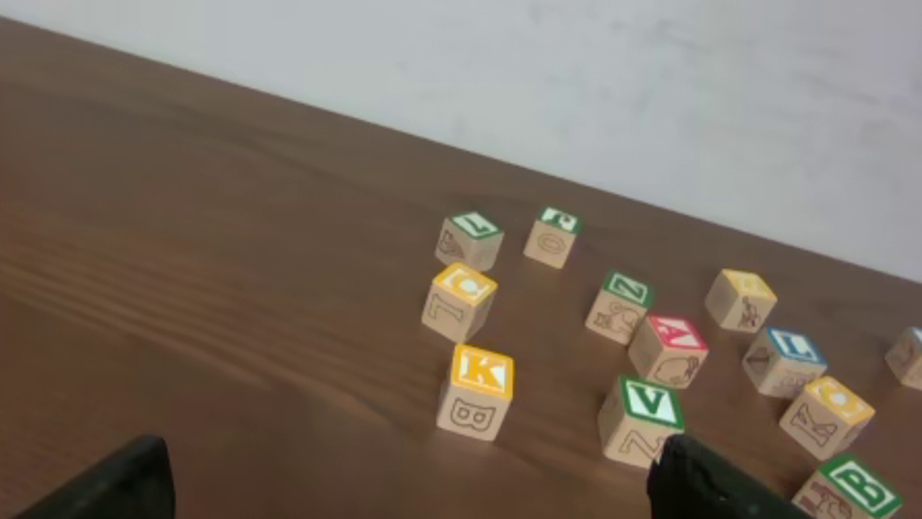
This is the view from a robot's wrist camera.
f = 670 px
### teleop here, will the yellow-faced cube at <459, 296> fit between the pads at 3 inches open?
Yes

